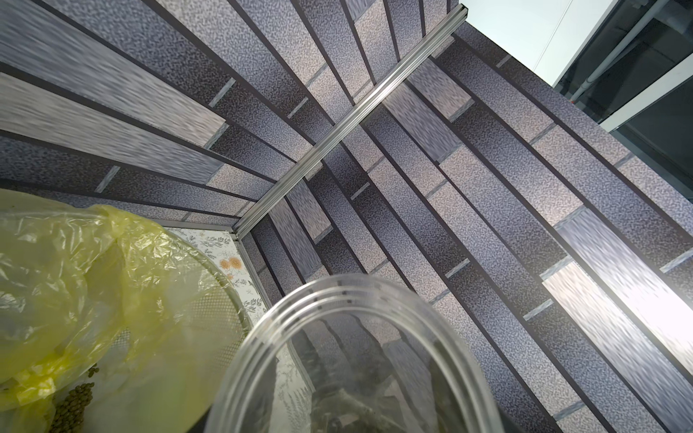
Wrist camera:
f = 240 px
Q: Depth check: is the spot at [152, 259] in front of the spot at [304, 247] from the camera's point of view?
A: yes
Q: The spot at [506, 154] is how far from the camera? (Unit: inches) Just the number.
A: 24.2
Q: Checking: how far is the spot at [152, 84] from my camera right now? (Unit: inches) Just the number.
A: 16.1
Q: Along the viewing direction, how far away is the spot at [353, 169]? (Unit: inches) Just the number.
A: 29.9
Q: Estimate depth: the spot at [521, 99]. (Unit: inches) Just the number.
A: 24.4
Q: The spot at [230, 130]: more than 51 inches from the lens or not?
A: no
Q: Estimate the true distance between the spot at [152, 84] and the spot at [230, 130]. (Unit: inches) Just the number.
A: 6.5
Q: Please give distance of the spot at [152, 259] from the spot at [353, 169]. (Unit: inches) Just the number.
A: 23.1
